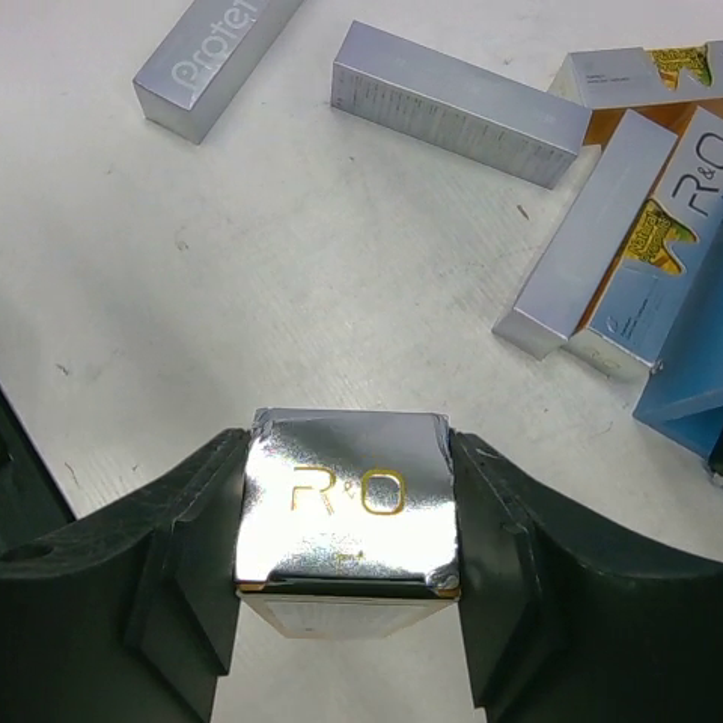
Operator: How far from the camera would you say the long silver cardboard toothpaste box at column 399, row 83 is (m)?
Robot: ~0.38 meters
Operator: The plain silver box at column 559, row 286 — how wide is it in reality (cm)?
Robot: ~4 centimeters
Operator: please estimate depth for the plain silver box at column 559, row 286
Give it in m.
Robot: ~0.35 meters
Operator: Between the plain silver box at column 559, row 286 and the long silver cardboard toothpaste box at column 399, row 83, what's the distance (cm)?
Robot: ~16 centimeters
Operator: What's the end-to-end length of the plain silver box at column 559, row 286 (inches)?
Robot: ~7 inches
